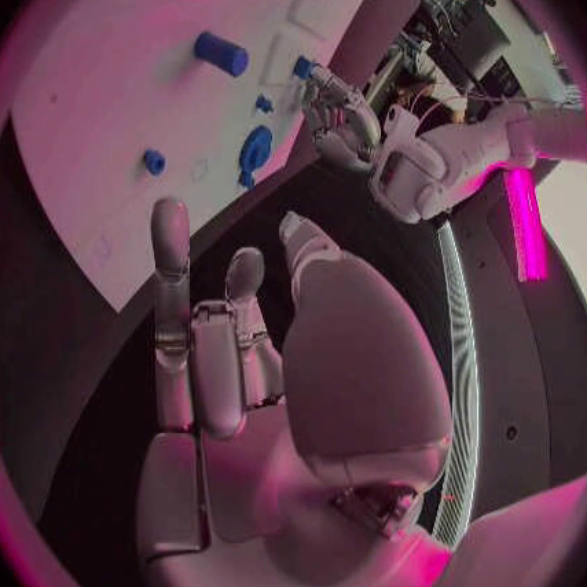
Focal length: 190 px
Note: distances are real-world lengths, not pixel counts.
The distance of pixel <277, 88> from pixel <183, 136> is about 13.9 cm.
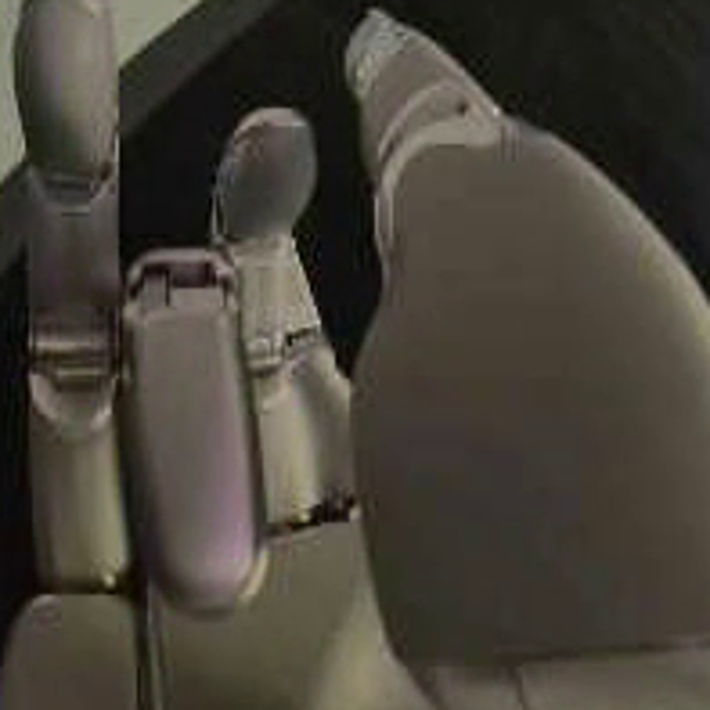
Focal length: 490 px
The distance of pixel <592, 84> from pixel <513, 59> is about 29.3 cm.
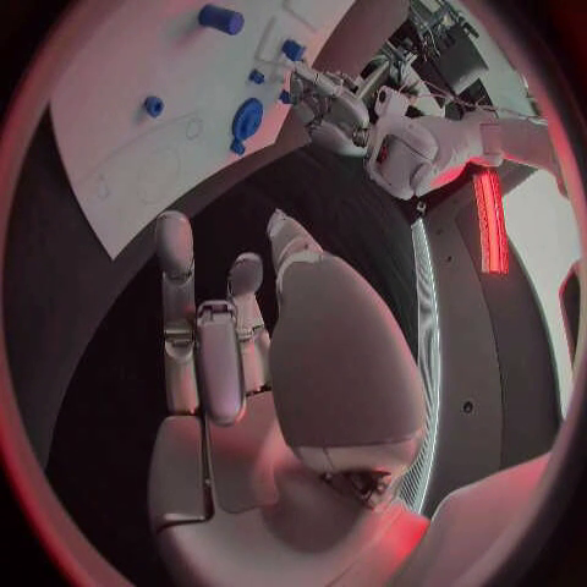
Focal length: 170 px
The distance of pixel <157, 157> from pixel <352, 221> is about 143.7 cm.
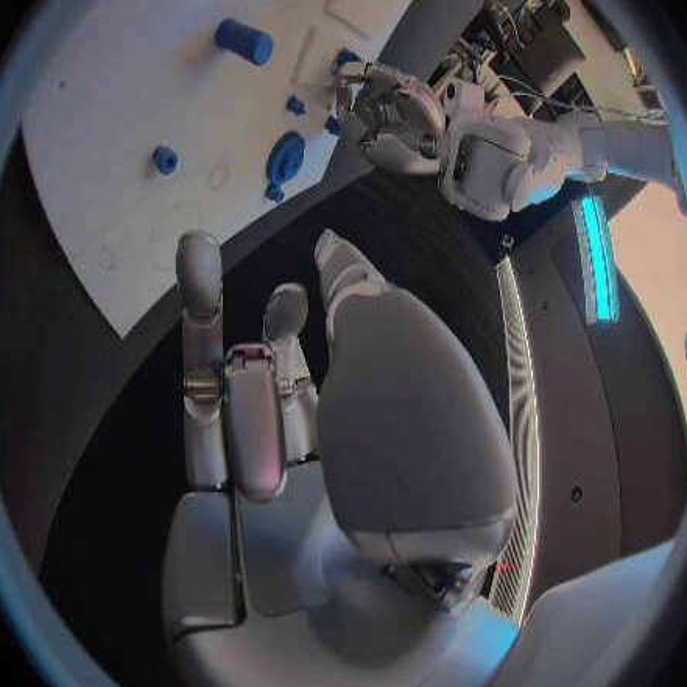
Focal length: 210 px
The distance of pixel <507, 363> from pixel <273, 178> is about 193.4 cm.
